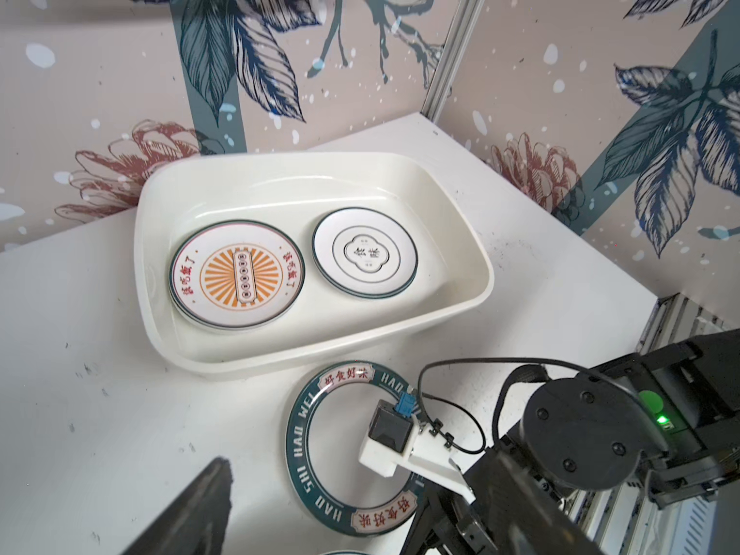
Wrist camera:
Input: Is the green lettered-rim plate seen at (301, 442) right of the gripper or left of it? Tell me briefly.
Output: Looks like left.
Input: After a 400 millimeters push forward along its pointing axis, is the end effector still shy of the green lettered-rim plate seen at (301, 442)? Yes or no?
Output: No.
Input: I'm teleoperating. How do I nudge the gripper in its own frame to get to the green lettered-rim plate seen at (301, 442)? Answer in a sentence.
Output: The gripper should go 63 millimeters to the left, 234 millimeters down and 200 millimeters forward.
